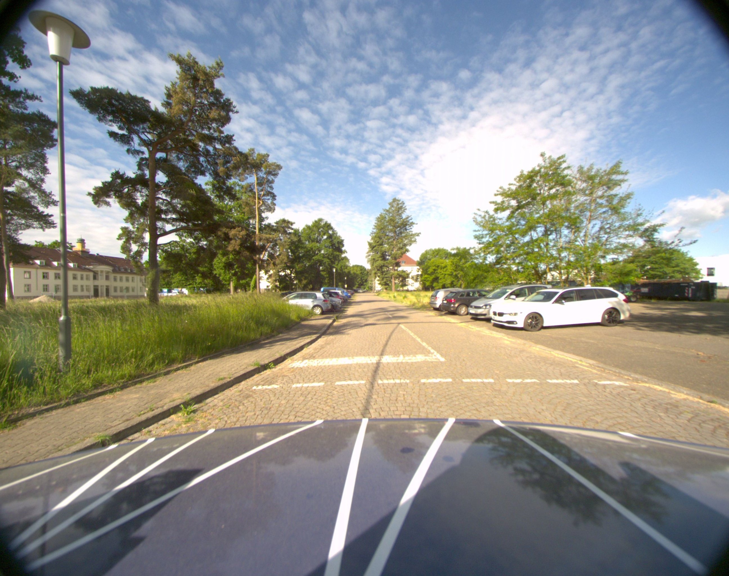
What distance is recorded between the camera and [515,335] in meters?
8.97

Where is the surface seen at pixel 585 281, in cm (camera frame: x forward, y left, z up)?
(1921, -1651, 66)

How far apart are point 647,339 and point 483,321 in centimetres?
497

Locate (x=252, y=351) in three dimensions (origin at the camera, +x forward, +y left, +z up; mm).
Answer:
(6969, 3096, -1640)

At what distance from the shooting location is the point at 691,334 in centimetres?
794

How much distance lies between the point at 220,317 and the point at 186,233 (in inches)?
584

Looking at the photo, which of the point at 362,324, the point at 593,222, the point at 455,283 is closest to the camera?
the point at 362,324

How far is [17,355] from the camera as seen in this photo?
422cm

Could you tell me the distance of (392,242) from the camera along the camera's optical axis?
79.7 meters

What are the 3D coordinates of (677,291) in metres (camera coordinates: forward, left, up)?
(21.51, -26.17, -0.04)

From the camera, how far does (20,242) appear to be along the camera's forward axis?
34.7 m

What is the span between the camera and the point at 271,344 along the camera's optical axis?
25.4 feet

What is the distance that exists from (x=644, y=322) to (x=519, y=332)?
5.49 meters

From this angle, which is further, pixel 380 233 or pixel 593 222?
pixel 380 233

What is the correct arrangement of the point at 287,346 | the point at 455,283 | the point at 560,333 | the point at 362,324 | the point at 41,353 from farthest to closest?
the point at 455,283, the point at 362,324, the point at 560,333, the point at 287,346, the point at 41,353

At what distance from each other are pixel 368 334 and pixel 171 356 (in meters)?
5.89

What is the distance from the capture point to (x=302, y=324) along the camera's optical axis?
1168 centimetres

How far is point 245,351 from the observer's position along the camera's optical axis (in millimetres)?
6735

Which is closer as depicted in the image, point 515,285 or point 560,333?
point 560,333

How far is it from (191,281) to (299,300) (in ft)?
250

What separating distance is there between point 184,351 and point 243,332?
1850mm

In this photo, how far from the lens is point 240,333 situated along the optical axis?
751 cm
